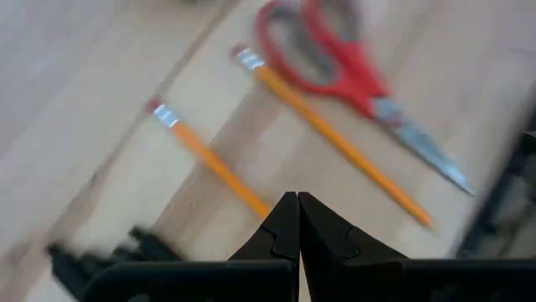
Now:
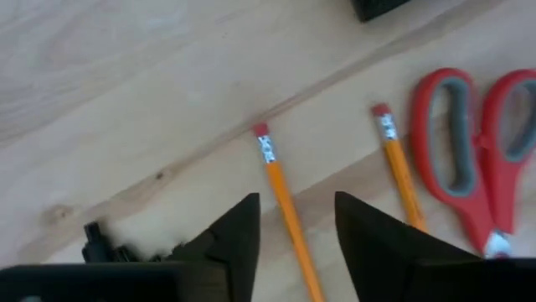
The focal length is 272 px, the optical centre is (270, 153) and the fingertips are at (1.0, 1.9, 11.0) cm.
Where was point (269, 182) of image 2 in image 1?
[184, 143]
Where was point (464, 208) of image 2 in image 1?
[340, 90]
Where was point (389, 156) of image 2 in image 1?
[265, 82]
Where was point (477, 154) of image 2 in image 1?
[326, 49]
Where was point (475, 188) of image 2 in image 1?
[338, 72]
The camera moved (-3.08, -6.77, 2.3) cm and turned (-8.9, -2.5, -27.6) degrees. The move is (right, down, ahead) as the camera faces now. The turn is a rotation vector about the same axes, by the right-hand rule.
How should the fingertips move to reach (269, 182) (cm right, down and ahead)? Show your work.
Match in image 1: (184, 143)
Lens distortion: small
Without the rotation = (184, 143) rotated by (8.9, 2.5, 27.6) degrees = (219, 65)
Disparity in y = 65 - 182 = -117 px
Pixels from centre = 65 - 153 = -88 px
Depth = (focal length * move down - pixels from centre * move ahead) / disparity = (272 * (-6.77) - (-88) * 2.3) / (-117) = (-1841.44 - (-202.4)) / (-117) = -1639.04 / (-117) = 14.0 cm
Right of the camera = (x - centre x) * depth / focal length = (269 - 270) * 14.0 / 272 = -0.1 cm
Down from the camera = (y - centre y) * depth / focal length = (182 - 153) * 14.0 / 272 = 1.5 cm
From the fingertips = (right, down, depth) - fingertips = (-0.1, 1.5, 14.0) - (1.0, 1.9, 11.0) = (-1.1, -0.4, 3.0) cm
Would the fingertips close on that exact spot? no
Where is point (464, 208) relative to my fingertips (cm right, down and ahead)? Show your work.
Match in image 1: (340, 90)
Lens distortion: small
Without the rotation = (340, 90) rotated by (8.9, 2.5, 27.6) degrees = (388, 90)
Disparity in y = 90 - 208 = -118 px
Pixels from centre = 90 - 153 = -63 px
Depth = (focal length * move down - pixels from centre * move ahead) / disparity = (272 * (-6.77) - (-63) * 2.3) / (-118) = (-1841.44 - (-144.9)) / (-118) = -1696.54 / (-118) = 14.4 cm
Right of the camera = (x - centre x) * depth / focal length = (464 - 270) * 14.4 / 272 = 10.3 cm
Down from the camera = (y - centre y) * depth / focal length = (208 - 153) * 14.4 / 272 = 2.9 cm
From the fingertips = (right, down, depth) - fingertips = (10.3, 2.9, 14.4) - (1.0, 1.9, 11.0) = (9.3, 1.0, 3.4) cm
Would the fingertips close on that exact spot? no
